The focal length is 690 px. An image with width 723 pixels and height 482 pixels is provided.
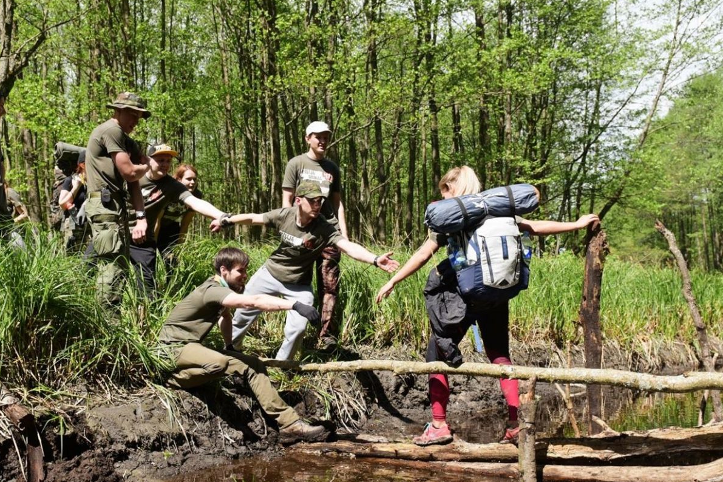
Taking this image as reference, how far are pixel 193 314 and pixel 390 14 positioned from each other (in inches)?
522

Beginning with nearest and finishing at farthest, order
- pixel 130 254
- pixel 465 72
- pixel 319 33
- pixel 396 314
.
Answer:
pixel 130 254, pixel 396 314, pixel 319 33, pixel 465 72

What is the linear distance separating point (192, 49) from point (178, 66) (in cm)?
706

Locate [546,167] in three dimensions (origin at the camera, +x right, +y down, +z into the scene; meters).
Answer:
(6.38, -2.51, 24.52)

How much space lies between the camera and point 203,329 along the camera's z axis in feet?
18.1

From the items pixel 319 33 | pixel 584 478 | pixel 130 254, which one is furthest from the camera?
pixel 319 33

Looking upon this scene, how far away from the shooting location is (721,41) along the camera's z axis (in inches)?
951

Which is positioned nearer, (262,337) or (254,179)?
(262,337)

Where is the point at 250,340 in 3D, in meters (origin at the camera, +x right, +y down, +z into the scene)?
(-1.15, 1.03, 6.96)

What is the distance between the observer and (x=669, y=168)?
3705 cm

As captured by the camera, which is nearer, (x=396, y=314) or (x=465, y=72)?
(x=396, y=314)

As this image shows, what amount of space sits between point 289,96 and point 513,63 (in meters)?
7.15

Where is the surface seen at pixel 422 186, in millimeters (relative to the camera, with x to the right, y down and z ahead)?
(2517, -2241, 29082)

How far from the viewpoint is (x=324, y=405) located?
6.44m

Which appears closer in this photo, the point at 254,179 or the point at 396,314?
the point at 396,314

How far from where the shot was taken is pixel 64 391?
4778 mm

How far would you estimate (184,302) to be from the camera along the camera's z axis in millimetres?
5632

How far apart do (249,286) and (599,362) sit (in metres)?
3.35

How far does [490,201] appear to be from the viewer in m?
5.04

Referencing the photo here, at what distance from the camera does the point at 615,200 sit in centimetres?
2460

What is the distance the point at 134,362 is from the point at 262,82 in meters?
13.7

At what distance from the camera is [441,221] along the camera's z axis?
16.6 feet

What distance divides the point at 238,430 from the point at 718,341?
9096mm
